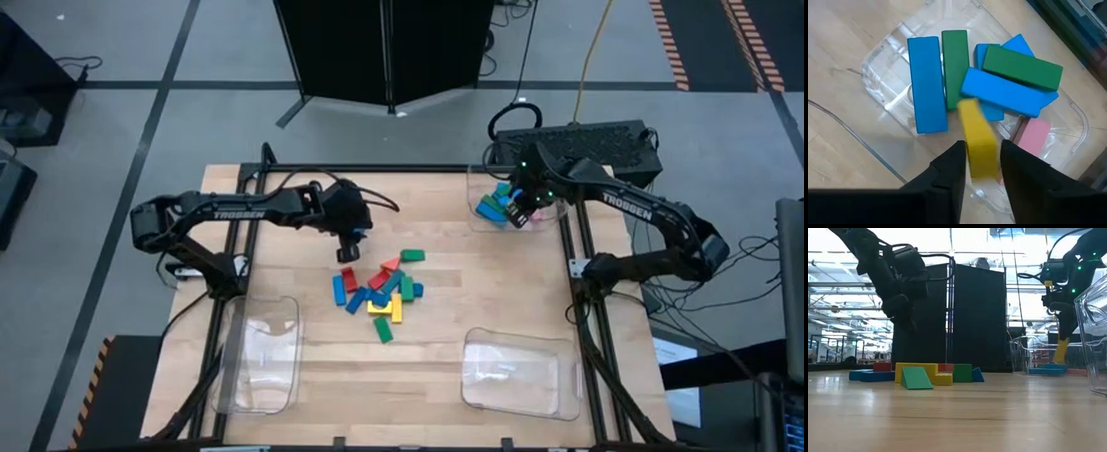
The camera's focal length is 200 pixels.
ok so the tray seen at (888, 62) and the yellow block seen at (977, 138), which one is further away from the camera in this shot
That would be the tray.
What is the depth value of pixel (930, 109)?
It's roughly 7.4 inches from the lens.
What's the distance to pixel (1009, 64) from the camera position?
7.1 inches or so.
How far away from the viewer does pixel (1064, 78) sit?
Roughly 8.5 inches from the viewpoint.
